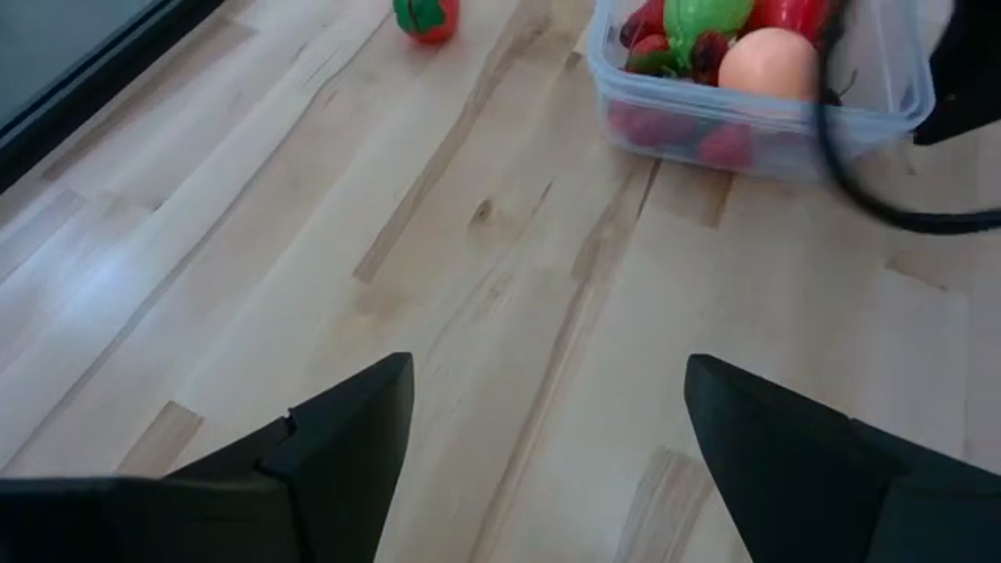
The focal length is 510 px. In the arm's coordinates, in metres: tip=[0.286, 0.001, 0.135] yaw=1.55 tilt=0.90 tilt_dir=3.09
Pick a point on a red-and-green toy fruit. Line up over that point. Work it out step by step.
Red-and-green toy fruit: at (429, 28)
Spot straight below the gripper: (517, 489)
Offset right in the image ≈ -0.060 m
Offset up in the image ≈ 0.295 m
Image right, in the arm's axes = (cos(yaw), sin(yaw)) = (cos(1.55), sin(1.55)) = (0.021, 1.000)
Image up, in the arm's axes = (-sin(yaw), cos(yaw)) = (-1.000, 0.021)
Move = offset right * image right + offset up * image up = -0.060 * (0.021, 1.000) + 0.295 * (-1.000, 0.021) = (-0.296, -0.054) m
Target = tip + move = (0.286, 0.001) + (-0.296, -0.054) = (-0.010, -0.053) m
Length of the move = sqrt((-0.296)^2 + (-0.054)^2) = 0.301 m
Lined up before moving (within 0.02 m)? 0.301 >= 0.02, so no
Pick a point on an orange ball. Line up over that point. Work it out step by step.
Orange ball: at (770, 63)
Spot straight below the gripper: (517, 489)
Offset right in the image ≈ 0.133 m
Offset up in the image ≈ 0.202 m
Image right, in the arm's axes = (cos(yaw), sin(yaw)) = (cos(1.55), sin(1.55)) = (0.021, 1.000)
Image up, in the arm's axes = (-sin(yaw), cos(yaw)) = (-1.000, 0.021)
Move = offset right * image right + offset up * image up = 0.133 * (0.021, 1.000) + 0.202 * (-1.000, 0.021) = (-0.199, 0.137) m
Target = tip + move = (0.286, 0.001) + (-0.199, 0.137) = (0.087, 0.138) m
Length of the move = sqrt((-0.199)^2 + 0.137^2) = 0.242 m
Lined up before moving (within 0.02 m)? 0.242 >= 0.02, so no
